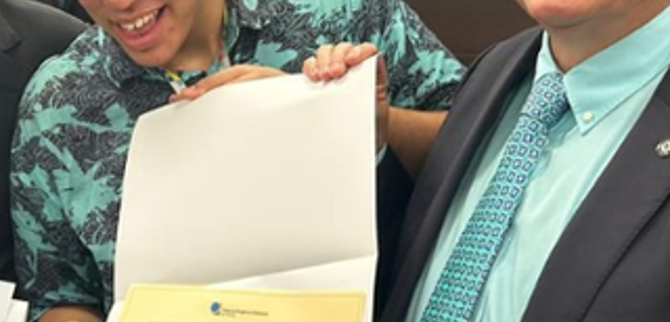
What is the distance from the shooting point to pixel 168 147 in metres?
1.44

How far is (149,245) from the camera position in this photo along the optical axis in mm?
1413

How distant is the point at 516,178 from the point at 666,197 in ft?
0.65

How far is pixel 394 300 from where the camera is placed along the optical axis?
1.39 m

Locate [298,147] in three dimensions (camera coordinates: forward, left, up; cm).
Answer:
(136, 4, 2)

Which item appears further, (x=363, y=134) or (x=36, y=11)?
(x=36, y=11)

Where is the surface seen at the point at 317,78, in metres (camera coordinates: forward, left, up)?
(1.37, 0.02, 0.10)

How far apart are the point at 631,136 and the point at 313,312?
1.24ft

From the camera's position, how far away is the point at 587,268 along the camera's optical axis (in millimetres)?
1162

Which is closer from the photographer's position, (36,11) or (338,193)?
(338,193)

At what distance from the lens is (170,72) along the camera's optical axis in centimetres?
159

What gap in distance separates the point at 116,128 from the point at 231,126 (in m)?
0.23

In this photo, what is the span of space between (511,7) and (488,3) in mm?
145

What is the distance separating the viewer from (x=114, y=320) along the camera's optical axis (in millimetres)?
1376

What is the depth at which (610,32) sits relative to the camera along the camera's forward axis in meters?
1.27

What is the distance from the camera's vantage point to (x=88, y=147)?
1556 millimetres

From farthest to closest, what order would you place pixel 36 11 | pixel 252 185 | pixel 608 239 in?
pixel 36 11 > pixel 252 185 > pixel 608 239

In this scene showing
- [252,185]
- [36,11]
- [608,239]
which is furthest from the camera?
[36,11]

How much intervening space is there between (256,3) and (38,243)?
45 centimetres

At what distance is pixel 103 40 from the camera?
159 cm

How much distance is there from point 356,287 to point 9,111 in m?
0.68

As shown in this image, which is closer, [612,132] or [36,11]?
[612,132]

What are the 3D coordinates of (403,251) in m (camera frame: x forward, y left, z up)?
(1.44, -0.08, -0.11)
